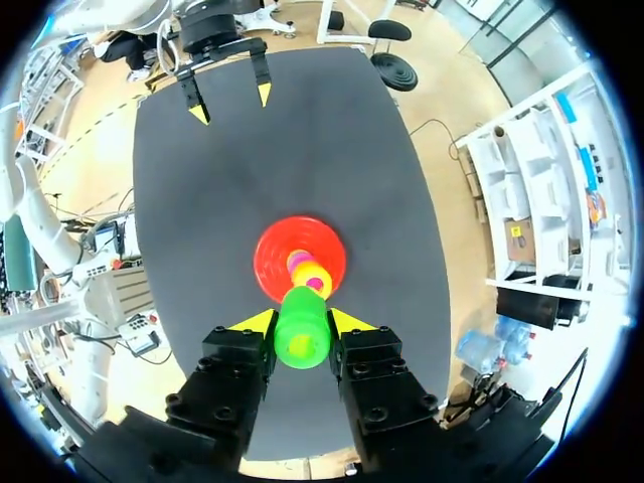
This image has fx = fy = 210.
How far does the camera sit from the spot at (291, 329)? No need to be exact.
4 inches
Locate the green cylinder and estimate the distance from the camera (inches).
(303, 326), 4 inches
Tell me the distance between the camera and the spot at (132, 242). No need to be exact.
30 inches
